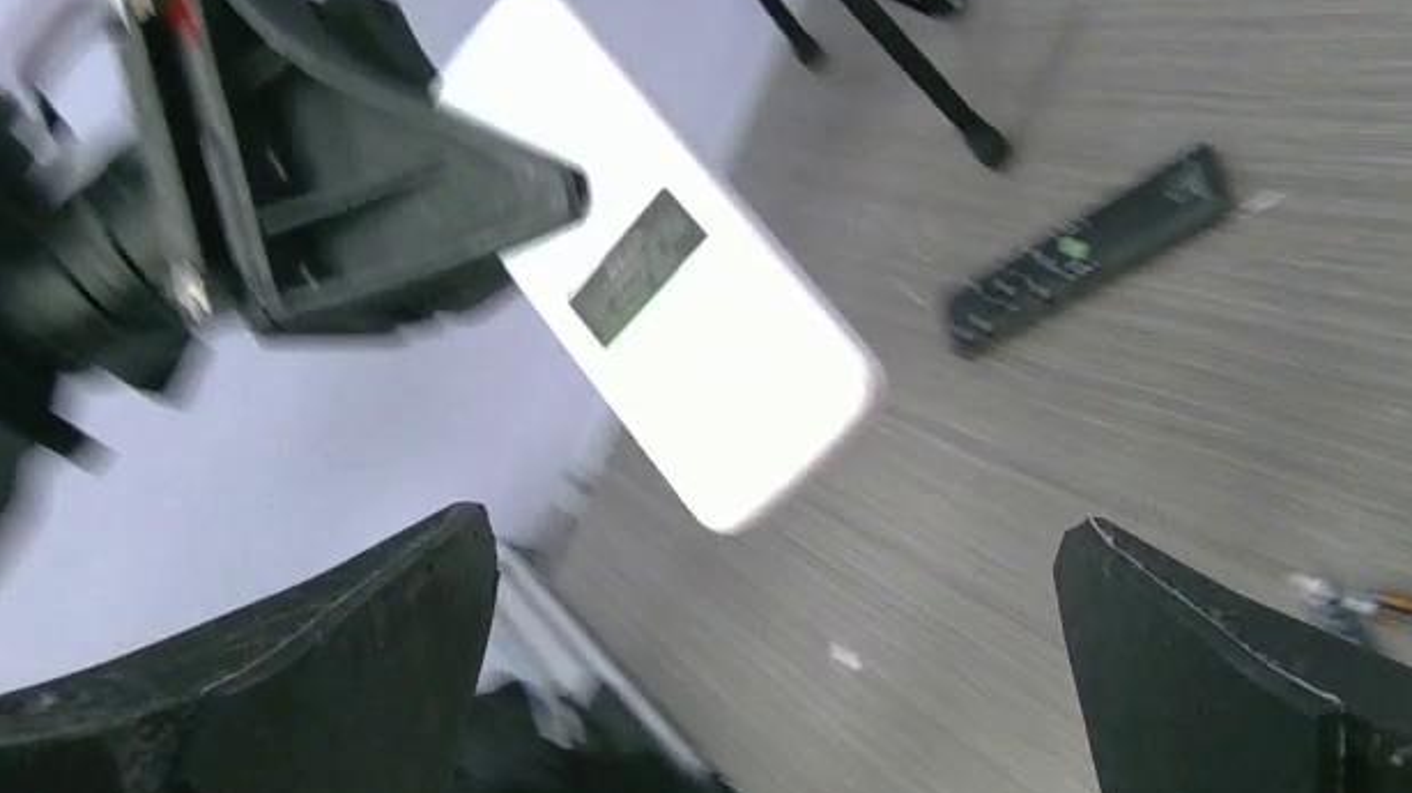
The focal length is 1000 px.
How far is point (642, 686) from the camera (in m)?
0.641
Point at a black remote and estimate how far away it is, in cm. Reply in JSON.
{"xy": [1178, 201], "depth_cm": 44.2}
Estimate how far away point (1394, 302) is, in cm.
37.5
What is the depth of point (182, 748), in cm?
7.3
